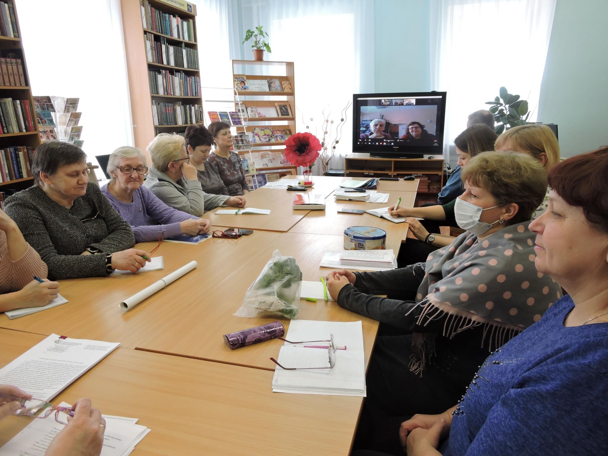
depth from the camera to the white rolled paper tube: 1.67 meters
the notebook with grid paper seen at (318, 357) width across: 0.23 meters
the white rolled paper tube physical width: 0.03 meters
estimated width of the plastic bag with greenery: 0.22 meters
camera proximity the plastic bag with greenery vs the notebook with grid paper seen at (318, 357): the notebook with grid paper
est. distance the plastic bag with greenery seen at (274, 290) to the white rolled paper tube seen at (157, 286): 0.44 meters
